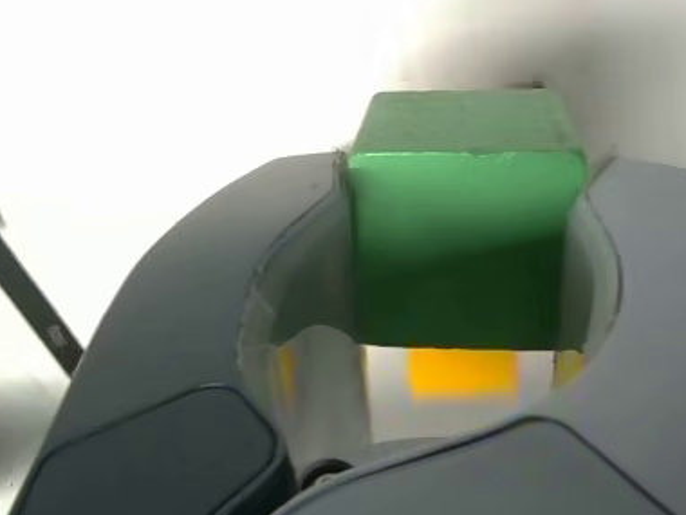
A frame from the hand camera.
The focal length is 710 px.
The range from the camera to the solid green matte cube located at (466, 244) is 4.6 in.
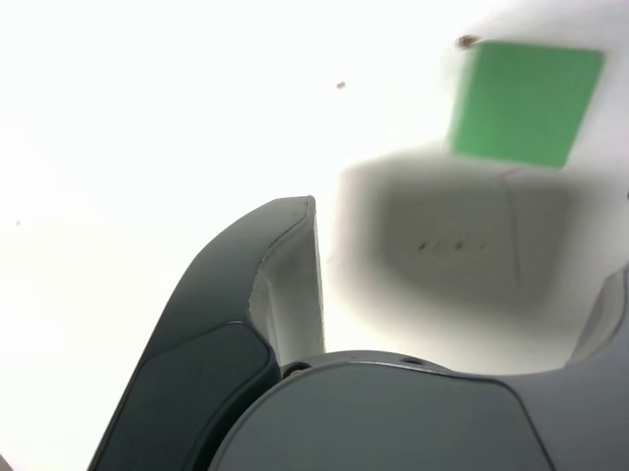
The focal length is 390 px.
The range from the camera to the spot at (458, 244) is 8.0 in.
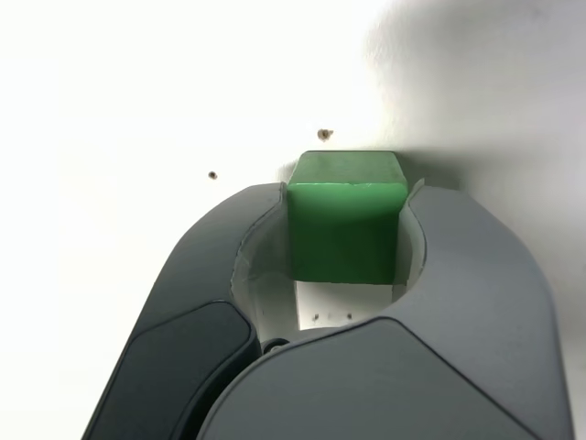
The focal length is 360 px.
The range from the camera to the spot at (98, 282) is 8.7 in.
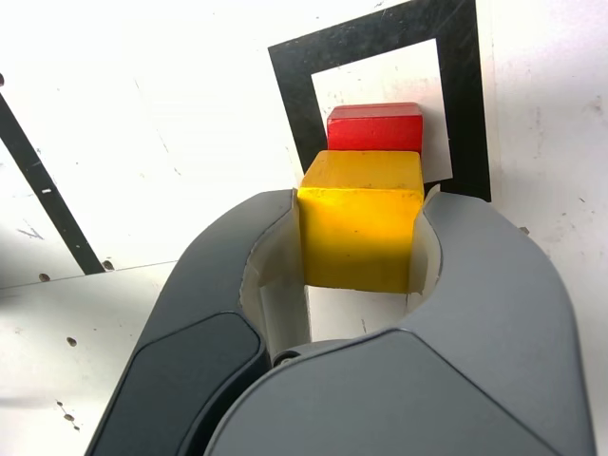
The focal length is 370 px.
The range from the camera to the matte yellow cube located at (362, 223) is 4.6 in.
